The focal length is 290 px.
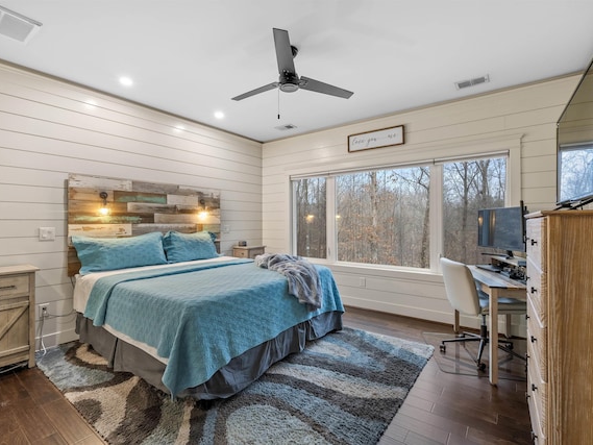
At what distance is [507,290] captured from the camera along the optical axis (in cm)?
229

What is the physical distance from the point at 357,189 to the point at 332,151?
703 millimetres

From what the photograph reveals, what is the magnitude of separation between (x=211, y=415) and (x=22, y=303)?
76.7 inches

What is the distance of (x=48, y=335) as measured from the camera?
2881 mm

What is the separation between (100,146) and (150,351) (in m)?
2.50

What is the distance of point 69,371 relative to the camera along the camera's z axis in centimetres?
242

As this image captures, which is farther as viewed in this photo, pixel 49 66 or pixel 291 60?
pixel 49 66

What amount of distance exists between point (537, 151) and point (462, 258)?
138 cm

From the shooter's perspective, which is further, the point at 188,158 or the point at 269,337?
the point at 188,158

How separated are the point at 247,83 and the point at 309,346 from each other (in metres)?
2.83

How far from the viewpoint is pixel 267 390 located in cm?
217

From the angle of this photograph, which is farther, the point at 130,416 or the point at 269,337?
the point at 269,337

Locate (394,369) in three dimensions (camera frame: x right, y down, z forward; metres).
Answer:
(0.83, 1.24, 2.48)

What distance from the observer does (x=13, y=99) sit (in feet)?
8.84

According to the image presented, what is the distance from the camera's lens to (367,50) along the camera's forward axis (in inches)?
101

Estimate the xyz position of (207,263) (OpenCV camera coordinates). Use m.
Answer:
(-1.06, 0.49, 3.48)

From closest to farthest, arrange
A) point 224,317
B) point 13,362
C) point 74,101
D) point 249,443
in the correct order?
point 249,443 → point 224,317 → point 13,362 → point 74,101

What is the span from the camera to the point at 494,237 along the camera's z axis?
3028 millimetres

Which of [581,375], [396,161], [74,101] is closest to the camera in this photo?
[581,375]

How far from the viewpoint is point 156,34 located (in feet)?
7.61

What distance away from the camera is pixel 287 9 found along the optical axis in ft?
6.75

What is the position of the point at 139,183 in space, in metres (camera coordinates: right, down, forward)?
(-1.96, -0.48, 3.60)

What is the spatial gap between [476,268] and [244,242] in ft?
10.8
